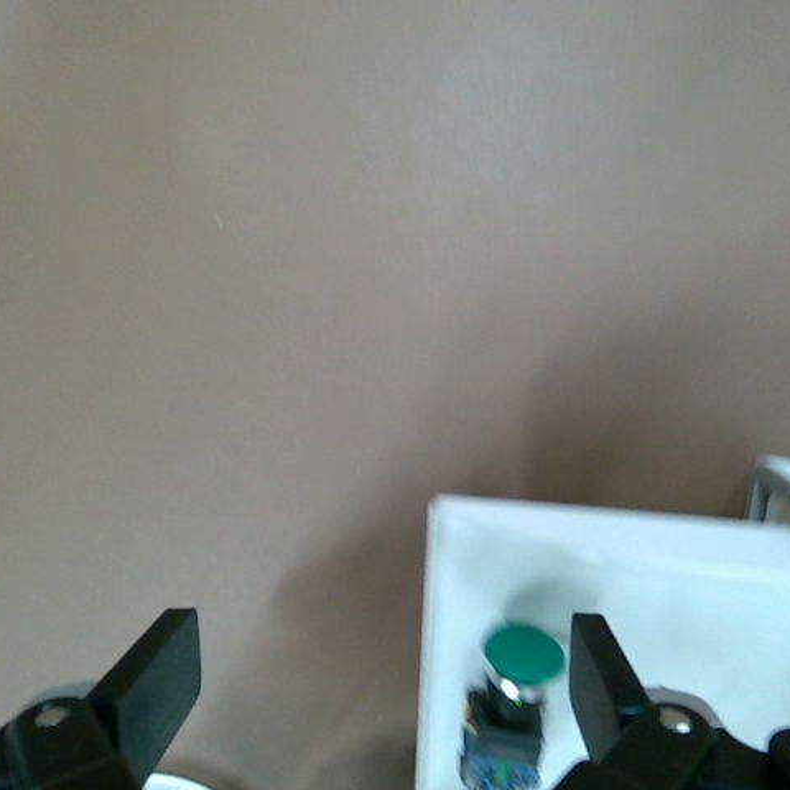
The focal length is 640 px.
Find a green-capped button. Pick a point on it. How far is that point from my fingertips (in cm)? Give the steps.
Where the fingertips would meet: pixel (390, 629), depth ≈ 16.4 cm
Green-capped button: pixel (520, 650), depth ≈ 28.3 cm
Ahead = object depth - fingertip depth = 28.3 - 16.4 = 11.9 cm
Right of the fingertips ≈ 5.0 cm
Down from the fingertips ≈ 5.3 cm
Distance = √(ahead² + right² + down²) = √(11.9² + 5.0² + 5.3²) = 14.0 cm
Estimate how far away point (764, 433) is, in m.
0.354
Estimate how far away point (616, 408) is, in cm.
36.0
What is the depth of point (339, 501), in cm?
39.1
